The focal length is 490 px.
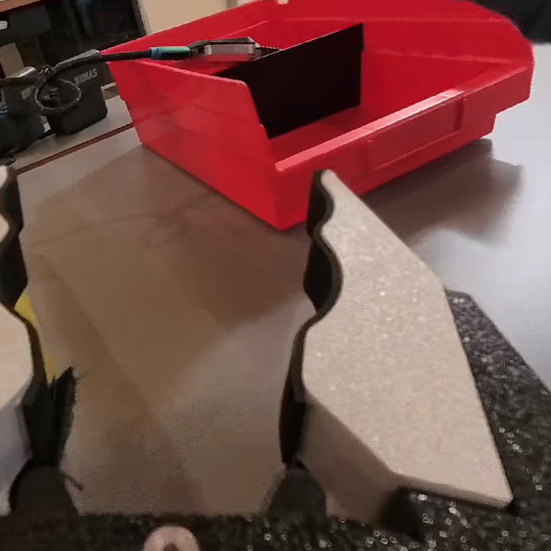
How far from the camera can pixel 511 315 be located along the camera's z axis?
249 millimetres

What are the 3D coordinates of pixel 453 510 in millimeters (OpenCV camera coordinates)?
(19, 27, 68)

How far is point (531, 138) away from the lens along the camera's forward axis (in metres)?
0.387

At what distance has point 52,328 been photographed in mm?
273

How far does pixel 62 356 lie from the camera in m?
0.253

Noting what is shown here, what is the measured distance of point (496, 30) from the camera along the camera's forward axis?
36.8 centimetres

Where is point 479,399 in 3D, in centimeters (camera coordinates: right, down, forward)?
(2.7, 1.7, 8.1)

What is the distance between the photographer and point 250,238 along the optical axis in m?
0.326

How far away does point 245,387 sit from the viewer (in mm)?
228

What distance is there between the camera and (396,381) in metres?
0.081

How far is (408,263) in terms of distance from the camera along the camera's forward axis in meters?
0.104
